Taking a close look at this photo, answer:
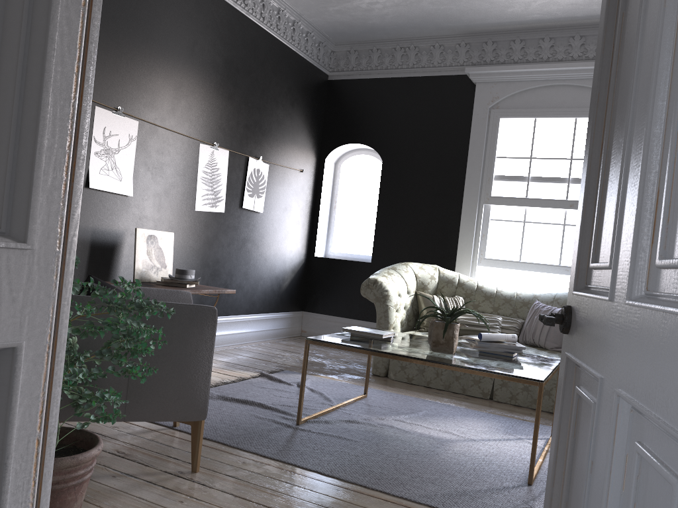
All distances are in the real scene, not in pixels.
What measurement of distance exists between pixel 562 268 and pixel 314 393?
3.37 metres

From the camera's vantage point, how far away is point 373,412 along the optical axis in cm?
425

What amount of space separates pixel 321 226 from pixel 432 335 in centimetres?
443

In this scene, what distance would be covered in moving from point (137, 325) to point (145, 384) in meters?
0.62

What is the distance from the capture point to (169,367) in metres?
2.67

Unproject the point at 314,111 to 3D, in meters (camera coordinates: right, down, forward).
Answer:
(-0.32, -2.01, 7.65)

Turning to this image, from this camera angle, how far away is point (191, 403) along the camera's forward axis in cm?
272

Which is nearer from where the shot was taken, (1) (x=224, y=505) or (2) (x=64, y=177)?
(2) (x=64, y=177)

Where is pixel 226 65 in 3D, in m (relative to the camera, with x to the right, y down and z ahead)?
(-1.15, -2.04, 5.97)

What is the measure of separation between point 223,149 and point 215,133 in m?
0.20

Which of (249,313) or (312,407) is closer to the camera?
(312,407)

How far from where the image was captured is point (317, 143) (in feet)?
25.6

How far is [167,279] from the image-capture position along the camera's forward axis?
4768mm

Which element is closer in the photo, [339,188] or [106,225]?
[106,225]

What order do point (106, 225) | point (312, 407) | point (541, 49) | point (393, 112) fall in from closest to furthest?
1. point (312, 407)
2. point (106, 225)
3. point (541, 49)
4. point (393, 112)

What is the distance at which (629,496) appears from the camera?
38.9 inches

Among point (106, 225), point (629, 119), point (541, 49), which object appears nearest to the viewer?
point (629, 119)

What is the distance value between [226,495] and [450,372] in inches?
124

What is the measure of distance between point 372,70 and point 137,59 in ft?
11.4

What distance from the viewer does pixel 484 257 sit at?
684 centimetres

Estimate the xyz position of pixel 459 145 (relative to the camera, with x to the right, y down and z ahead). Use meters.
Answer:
(1.45, -1.45, 7.08)

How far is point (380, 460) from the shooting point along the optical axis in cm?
324

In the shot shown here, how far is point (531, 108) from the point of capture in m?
6.63
